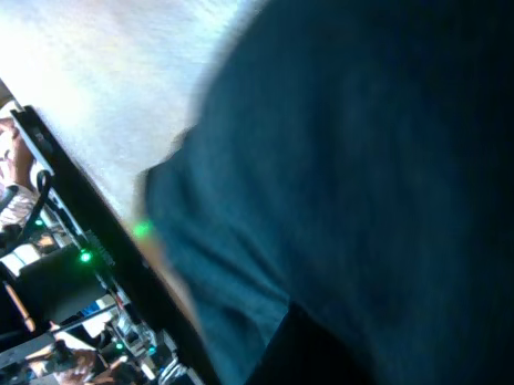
**Question:** Need the vertical delta between the gripper's pointing axis and the navy cloth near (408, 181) in end-effector coordinates.
**Answer:** Up 1.8 in.

**Question:** How far does the camera sit from the navy cloth?
**Answer:** Roughly 2.6 in.

**Question:** What left-right shift would put the TCP in line with the navy cloth?
**Answer:** Right 0.8 in.

